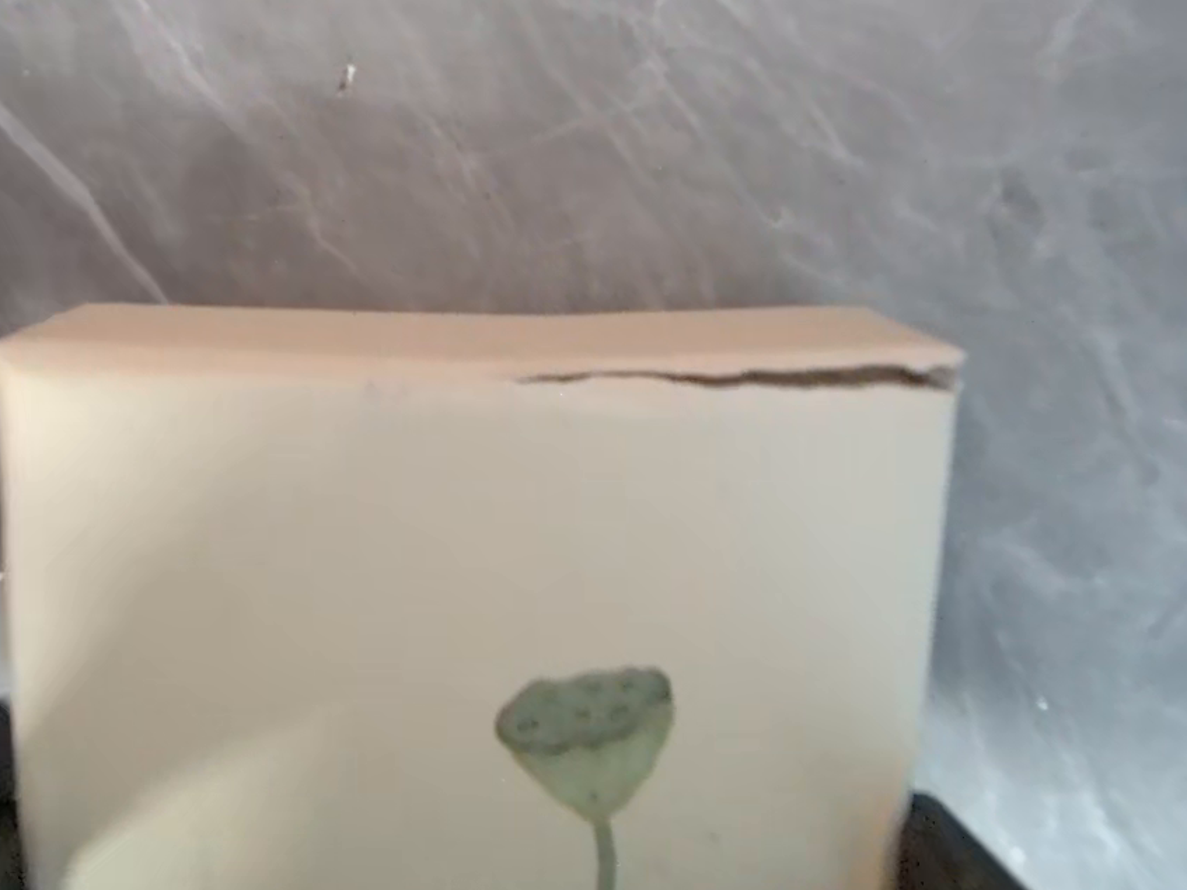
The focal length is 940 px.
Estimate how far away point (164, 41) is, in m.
0.122
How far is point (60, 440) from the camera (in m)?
0.085
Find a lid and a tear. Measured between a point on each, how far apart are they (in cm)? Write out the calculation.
Lid: pixel (310, 569), depth ≈ 8.6 cm
Tear: pixel (750, 379), depth ≈ 8.4 cm
Gap in the image plane ≈ 4.3 cm
Depth gap = 8.6 − 8.4 = 0.2 cm
Distance = √(gap in the image plane² + depth gap²) = √(4.3² + 0.2²) = 4.3 cm
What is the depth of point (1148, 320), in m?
0.115
